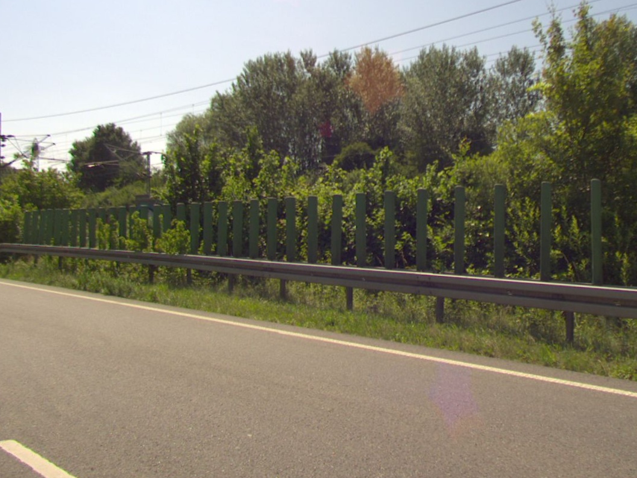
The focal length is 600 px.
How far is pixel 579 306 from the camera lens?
668 cm

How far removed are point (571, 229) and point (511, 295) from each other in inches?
131

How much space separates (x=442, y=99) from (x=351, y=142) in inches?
443

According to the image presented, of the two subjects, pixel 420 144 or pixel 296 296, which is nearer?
pixel 296 296

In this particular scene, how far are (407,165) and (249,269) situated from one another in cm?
3712

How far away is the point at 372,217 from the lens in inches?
548

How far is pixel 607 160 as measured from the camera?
10.4 meters

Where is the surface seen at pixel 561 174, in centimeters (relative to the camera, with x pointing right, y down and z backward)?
(435, -111, -1055)

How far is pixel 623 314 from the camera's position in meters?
6.27

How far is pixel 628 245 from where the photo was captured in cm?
957

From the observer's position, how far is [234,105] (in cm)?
6494

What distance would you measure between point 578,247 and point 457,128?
119 feet

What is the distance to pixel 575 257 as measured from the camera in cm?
1002

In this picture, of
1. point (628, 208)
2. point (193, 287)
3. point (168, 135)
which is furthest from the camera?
point (168, 135)

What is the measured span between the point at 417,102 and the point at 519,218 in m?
37.9

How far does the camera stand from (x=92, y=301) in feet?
38.3

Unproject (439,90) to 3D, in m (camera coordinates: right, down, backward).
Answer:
(9.44, -11.25, -46.01)

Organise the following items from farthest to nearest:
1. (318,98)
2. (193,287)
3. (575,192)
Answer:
(318,98) → (193,287) → (575,192)

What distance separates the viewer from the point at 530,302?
7.13m

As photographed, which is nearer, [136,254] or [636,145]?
[636,145]

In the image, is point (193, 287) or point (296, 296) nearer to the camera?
point (296, 296)

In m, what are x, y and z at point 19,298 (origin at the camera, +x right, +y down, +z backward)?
(-5.98, 1.13, -12.40)

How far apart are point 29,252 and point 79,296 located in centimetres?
1036
